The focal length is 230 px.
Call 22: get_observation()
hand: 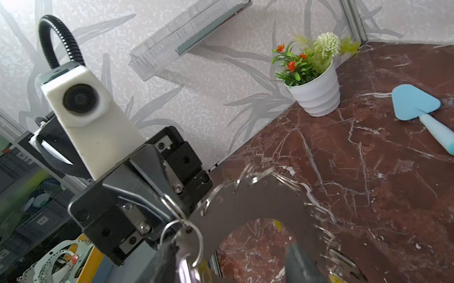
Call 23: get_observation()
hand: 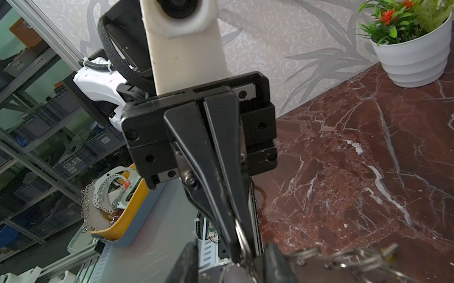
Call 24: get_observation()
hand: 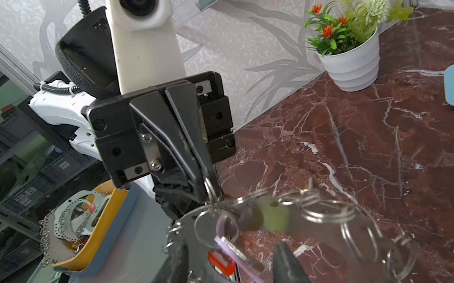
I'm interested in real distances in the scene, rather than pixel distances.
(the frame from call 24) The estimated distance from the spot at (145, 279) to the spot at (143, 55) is 0.53 meters.
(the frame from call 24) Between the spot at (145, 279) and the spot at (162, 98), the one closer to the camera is the spot at (162, 98).
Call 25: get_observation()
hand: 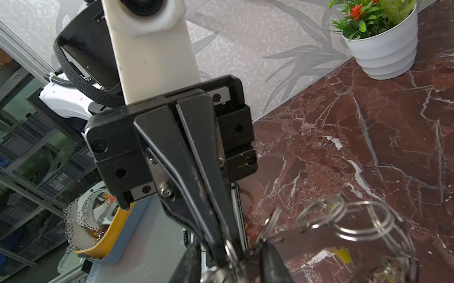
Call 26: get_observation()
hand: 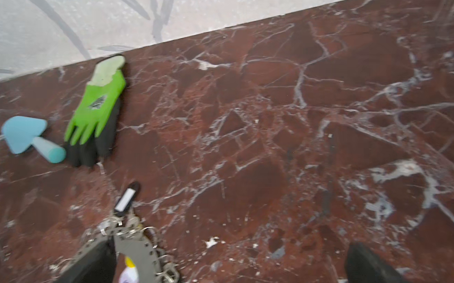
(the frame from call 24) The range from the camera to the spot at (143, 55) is 0.16 meters.
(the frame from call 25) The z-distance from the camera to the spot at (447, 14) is 0.51 meters.
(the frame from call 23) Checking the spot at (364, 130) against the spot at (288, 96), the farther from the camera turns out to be the spot at (288, 96).
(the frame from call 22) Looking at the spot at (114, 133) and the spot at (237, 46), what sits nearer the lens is the spot at (114, 133).
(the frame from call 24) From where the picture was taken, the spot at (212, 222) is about 0.11 meters away.
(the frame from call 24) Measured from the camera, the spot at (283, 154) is 0.56 meters away.
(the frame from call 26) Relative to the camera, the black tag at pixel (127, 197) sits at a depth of 0.34 meters.
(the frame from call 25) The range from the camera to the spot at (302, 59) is 0.69 meters.
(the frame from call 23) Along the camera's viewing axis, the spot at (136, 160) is 0.16 meters out.
